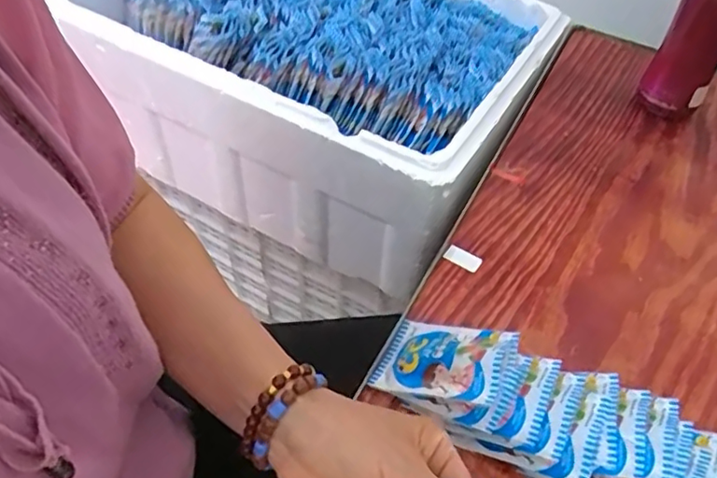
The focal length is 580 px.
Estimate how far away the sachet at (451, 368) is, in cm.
43.5
